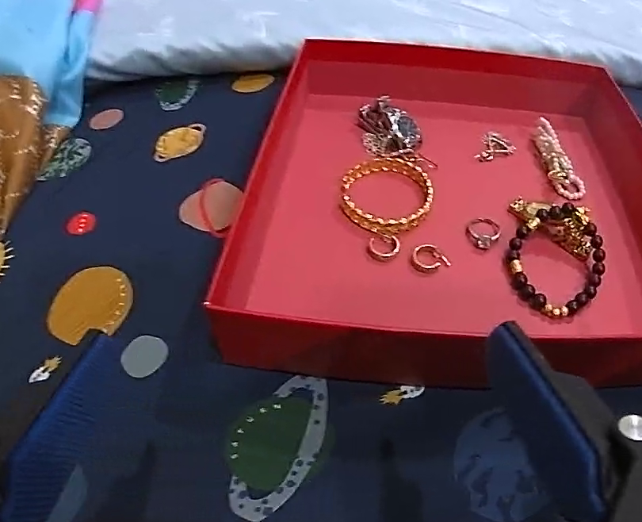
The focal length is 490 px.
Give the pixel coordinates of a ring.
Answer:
(483, 231)

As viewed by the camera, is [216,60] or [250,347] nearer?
[250,347]

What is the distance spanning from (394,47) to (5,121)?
0.300 m

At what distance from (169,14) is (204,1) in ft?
0.127

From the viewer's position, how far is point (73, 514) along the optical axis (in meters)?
0.174

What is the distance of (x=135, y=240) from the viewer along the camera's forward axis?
27.8 cm

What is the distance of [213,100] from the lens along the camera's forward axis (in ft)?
1.217

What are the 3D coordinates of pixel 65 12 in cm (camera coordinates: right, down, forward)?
(-23.0, -21.5, 35.0)

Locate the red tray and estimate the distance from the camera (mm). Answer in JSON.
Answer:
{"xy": [267, 262], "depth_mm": 263}

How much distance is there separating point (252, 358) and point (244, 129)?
7.52 inches

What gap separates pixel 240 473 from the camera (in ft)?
0.633

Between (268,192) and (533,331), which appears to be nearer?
(533,331)

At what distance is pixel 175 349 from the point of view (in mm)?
231

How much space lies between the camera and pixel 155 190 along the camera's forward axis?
12.05 inches

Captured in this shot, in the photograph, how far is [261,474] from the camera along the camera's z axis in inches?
7.58

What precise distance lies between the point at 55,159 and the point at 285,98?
0.195 meters

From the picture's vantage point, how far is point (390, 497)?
0.608 feet

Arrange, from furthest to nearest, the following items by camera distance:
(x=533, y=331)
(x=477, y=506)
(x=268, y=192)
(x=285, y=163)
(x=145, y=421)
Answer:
(x=285, y=163) → (x=268, y=192) → (x=533, y=331) → (x=145, y=421) → (x=477, y=506)

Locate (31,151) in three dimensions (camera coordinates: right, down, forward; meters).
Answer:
(-0.211, -0.073, 0.304)
